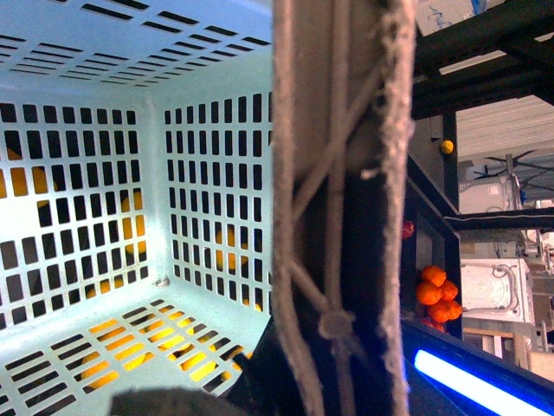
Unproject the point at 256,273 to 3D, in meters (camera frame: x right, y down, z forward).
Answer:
(-0.017, 0.053, 0.304)

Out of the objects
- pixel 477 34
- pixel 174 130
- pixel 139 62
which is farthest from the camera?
pixel 477 34

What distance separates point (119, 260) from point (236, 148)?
0.541 ft

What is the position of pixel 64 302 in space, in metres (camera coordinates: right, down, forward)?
(-0.187, 0.080, 0.302)

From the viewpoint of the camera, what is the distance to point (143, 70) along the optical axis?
0.25 meters

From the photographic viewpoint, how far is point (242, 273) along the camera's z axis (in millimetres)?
315

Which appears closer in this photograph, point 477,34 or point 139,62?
point 139,62

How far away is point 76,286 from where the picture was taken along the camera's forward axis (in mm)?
308

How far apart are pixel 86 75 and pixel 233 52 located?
0.421ft

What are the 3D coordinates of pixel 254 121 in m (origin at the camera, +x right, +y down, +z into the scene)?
(-0.017, -0.072, 0.272)

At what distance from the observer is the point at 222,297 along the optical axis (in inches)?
13.17

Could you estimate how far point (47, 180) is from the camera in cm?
27.4

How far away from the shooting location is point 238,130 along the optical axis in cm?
28.1

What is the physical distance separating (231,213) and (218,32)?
0.538 feet

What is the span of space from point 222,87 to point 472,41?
2.227 feet

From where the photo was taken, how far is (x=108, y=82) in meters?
0.28

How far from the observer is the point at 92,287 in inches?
12.52

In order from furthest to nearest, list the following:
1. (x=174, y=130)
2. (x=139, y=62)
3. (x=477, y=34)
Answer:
(x=477, y=34), (x=174, y=130), (x=139, y=62)

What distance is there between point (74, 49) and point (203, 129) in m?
0.12

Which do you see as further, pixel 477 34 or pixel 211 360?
pixel 477 34

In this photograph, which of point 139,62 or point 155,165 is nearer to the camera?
point 139,62

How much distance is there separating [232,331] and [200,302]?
0.05 meters

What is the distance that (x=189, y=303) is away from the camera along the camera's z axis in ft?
1.13
